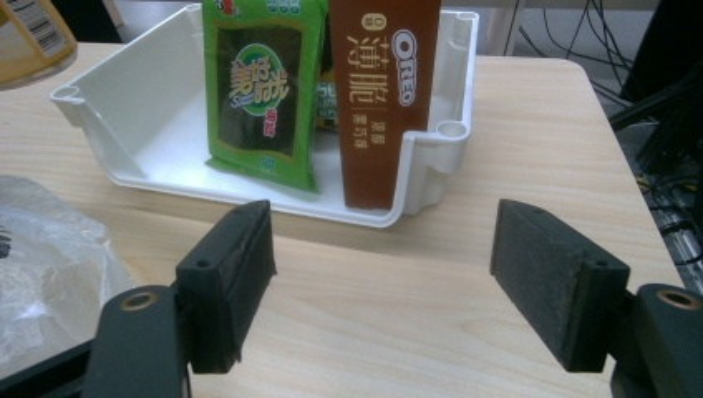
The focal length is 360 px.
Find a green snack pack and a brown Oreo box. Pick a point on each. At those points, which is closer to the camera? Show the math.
Green snack pack: at (267, 92), depth ≈ 26.3 cm
Brown Oreo box: at (382, 100), depth ≈ 20.2 cm
Depths: 20.2 < 26.3
Closer to the camera: brown Oreo box
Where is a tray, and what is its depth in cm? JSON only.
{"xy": [106, 140], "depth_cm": 26.8}
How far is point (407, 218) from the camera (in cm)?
26.3
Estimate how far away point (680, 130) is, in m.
1.036
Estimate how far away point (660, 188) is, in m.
1.118
